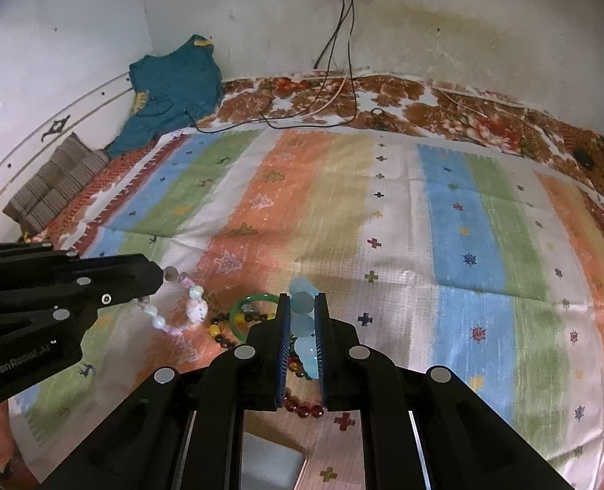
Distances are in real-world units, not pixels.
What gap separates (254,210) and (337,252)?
0.526ft

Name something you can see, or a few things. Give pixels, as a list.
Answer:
- striped cushion (51, 184)

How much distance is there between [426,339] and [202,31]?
4.107 feet

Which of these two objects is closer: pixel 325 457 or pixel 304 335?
pixel 304 335

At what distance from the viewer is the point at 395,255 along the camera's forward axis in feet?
1.08

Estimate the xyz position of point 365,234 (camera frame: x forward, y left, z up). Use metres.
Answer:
(0.359, -0.090, 0.015)

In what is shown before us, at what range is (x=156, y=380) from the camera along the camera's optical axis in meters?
0.06

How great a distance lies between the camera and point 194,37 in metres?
0.77

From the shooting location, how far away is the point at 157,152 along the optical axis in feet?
2.06

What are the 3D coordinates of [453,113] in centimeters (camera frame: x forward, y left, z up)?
(60.4, -44.5, 38.7)

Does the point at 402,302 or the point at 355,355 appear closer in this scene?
the point at 355,355

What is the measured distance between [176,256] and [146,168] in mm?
380

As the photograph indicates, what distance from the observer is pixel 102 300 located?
8.5 cm

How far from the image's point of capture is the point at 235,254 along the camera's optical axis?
358mm

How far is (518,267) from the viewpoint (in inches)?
11.40

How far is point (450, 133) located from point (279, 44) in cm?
68.7

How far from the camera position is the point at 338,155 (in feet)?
1.66

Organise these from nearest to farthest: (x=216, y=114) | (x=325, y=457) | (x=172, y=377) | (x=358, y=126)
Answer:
1. (x=172, y=377)
2. (x=325, y=457)
3. (x=358, y=126)
4. (x=216, y=114)
